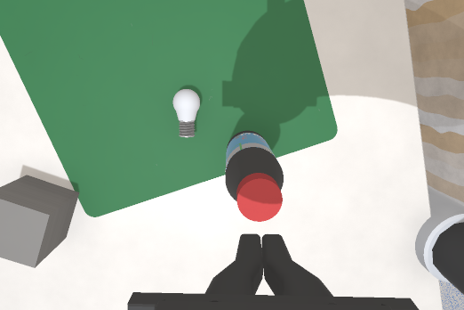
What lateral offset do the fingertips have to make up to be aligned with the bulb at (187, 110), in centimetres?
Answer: left 6.4 cm
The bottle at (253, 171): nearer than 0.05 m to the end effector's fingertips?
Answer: nope
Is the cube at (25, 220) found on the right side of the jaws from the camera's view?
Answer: nope
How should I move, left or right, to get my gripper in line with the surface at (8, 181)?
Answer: left
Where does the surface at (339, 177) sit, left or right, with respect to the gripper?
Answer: right
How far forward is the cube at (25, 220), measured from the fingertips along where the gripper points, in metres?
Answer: 0.136 m
